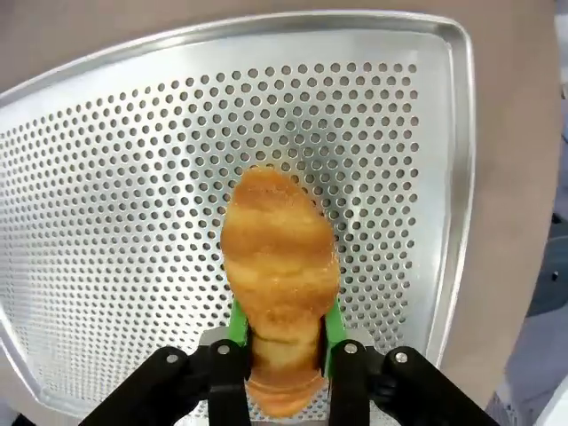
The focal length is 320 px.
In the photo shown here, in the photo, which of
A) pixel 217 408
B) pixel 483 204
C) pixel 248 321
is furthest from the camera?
pixel 483 204

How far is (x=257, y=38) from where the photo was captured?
141 millimetres

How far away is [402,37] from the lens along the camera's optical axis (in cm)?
13.7

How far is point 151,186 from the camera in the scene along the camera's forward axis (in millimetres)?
169

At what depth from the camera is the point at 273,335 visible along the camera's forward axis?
113 mm

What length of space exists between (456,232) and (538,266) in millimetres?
91

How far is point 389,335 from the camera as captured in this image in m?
0.20

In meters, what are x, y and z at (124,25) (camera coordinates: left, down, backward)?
(0.088, -0.107, -0.139)

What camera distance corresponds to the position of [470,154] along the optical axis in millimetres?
149

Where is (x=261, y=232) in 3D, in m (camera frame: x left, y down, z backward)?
(0.008, 0.005, -0.114)

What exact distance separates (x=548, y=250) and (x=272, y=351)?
36.18 inches

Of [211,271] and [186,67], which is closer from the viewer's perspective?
[186,67]

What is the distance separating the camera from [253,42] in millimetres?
141

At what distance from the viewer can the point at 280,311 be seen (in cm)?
11.3

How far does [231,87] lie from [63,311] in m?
0.21

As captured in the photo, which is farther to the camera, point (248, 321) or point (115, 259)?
point (115, 259)

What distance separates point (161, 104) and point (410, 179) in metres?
0.14

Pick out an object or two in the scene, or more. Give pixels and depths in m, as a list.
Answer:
- bread (279,266): 0.113 m
- tray (115,203): 0.173 m
